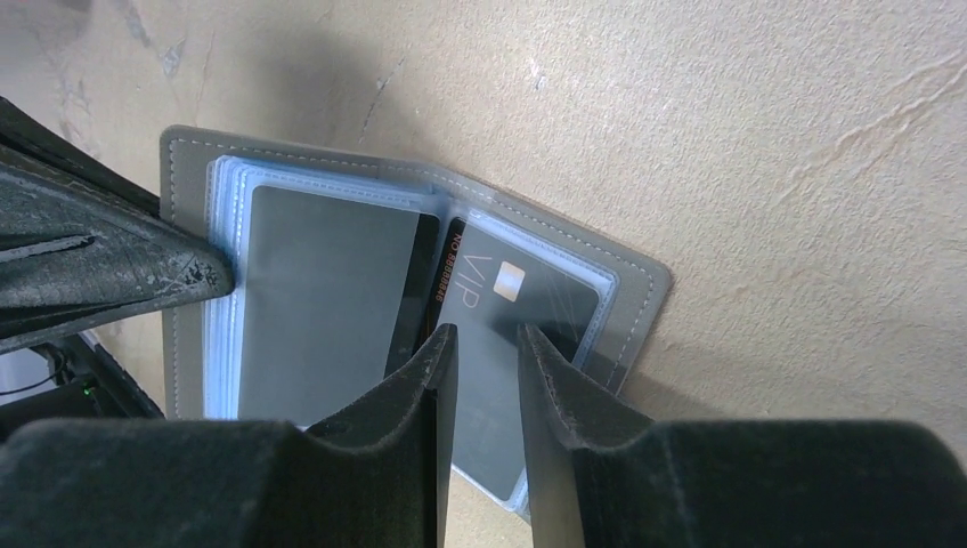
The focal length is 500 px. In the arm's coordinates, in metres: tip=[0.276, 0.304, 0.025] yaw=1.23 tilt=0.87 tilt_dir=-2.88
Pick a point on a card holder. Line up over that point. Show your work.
Card holder: at (521, 267)
Where the gripper would land: (504, 324)
Offset right in the image ≈ 0.005 m
Offset up in the image ≈ 0.019 m
Image right, in the arm's axes = (cos(yaw), sin(yaw)) = (cos(1.23), sin(1.23)) = (0.334, 0.942)
Image up, in the arm's axes = (-sin(yaw), cos(yaw)) = (-0.942, 0.334)
Move = offset right · image right + offset up · image up = 0.005 · (0.334, 0.942) + 0.019 · (-0.942, 0.334) = (-0.016, 0.011) m
Target = tip + move = (0.276, 0.304) + (-0.016, 0.011) = (0.260, 0.315) m
Distance to move = √((-0.016)² + 0.011²) = 0.019 m
Lined up before moving (within 0.02 m)? 0.019 < 0.02, so yes
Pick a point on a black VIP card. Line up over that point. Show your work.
Black VIP card: at (498, 290)
Where the gripper would land: (504, 324)
Offset right in the image ≈ -0.003 m
Offset up in the image ≈ 0.011 m
Image right, in the arm's axes = (cos(yaw), sin(yaw)) = (cos(1.23), sin(1.23)) = (0.334, 0.942)
Image up, in the arm's axes = (-sin(yaw), cos(yaw)) = (-0.942, 0.334)
Move = offset right · image right + offset up · image up = -0.003 · (0.334, 0.942) + 0.011 · (-0.942, 0.334) = (-0.011, 0.001) m
Target = tip + move = (0.276, 0.304) + (-0.011, 0.001) = (0.265, 0.305) m
Distance to move = √((-0.011)² + 0.001²) = 0.011 m
Lined up before moving (within 0.02 m)? 0.011 < 0.02, so yes
